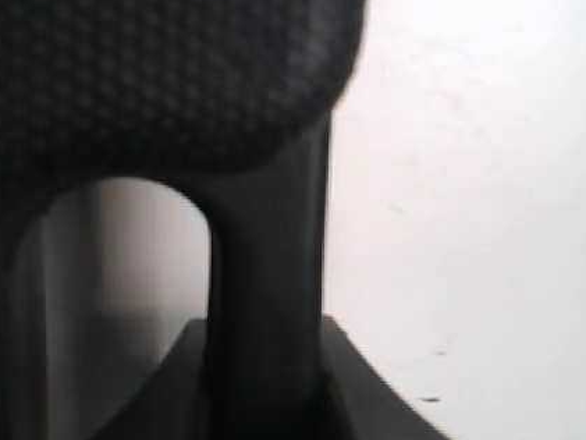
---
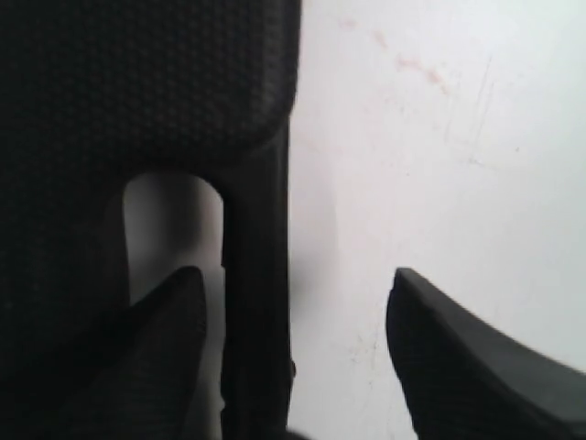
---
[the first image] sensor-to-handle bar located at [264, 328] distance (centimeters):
8.9
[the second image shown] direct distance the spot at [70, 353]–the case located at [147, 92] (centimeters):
4.5
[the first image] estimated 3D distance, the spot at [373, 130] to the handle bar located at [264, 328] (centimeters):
6.9
